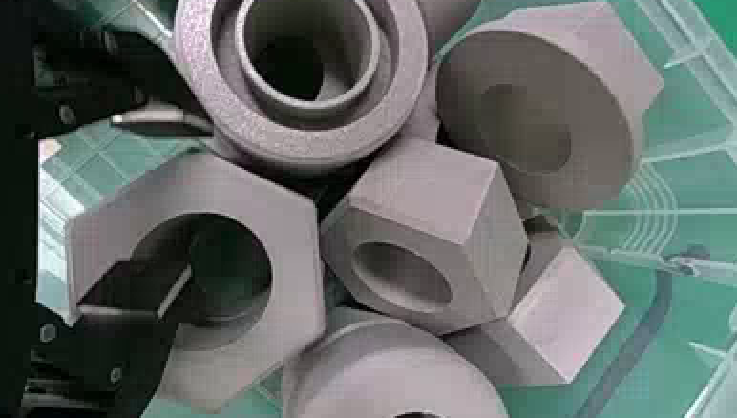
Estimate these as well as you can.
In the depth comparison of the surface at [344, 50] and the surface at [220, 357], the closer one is the surface at [220, 357].
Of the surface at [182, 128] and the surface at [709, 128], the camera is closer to the surface at [182, 128].
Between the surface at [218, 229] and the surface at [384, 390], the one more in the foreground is the surface at [384, 390].
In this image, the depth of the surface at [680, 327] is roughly 182 millimetres.
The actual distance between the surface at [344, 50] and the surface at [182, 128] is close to 84 millimetres.
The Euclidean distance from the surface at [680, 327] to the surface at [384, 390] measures 138 millimetres.
